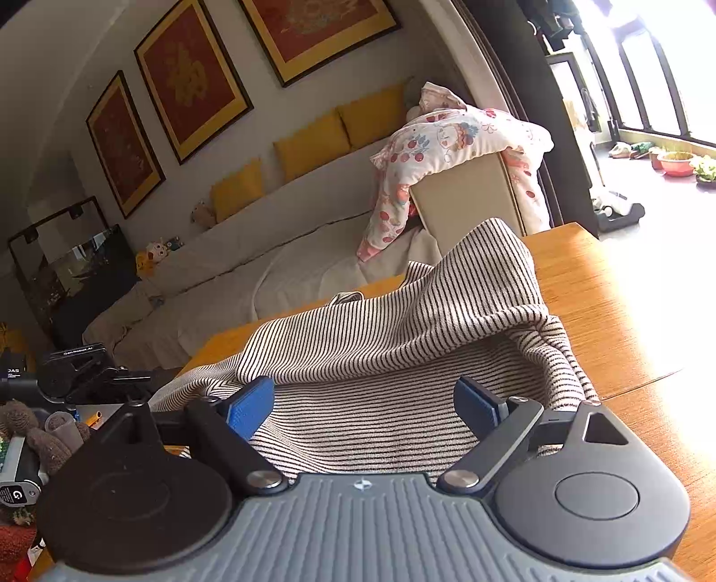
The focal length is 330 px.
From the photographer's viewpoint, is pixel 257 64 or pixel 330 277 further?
pixel 257 64

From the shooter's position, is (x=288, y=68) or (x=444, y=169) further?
(x=288, y=68)

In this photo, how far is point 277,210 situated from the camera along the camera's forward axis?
161.6 centimetres

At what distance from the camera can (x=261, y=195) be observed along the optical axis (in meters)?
1.713

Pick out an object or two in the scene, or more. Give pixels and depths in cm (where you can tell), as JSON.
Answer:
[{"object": "wooden table", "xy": [627, 305], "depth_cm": 18.7}, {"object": "beige sofa", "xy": [278, 250]}, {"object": "flowered blanket", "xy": [447, 148], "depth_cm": 65.7}, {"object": "black-and-white striped garment", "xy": [402, 340]}]

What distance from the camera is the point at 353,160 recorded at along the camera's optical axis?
1419mm

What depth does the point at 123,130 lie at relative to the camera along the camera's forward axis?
1825 mm

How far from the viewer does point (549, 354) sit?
0.509 ft

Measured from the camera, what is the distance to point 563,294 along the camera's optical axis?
9.34 inches

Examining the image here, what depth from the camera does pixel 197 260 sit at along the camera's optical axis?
1900 mm

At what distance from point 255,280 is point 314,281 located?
340 mm

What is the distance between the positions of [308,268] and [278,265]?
7.48 inches

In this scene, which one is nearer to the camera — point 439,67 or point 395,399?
point 395,399

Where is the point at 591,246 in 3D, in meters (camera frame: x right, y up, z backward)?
(0.231, 0.057, -0.274)

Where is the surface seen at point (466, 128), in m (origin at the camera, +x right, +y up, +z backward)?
(0.231, 0.387, -0.642)

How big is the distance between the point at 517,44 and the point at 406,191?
824mm

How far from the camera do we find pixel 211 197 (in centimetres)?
189.0

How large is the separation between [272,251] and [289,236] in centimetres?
19.9
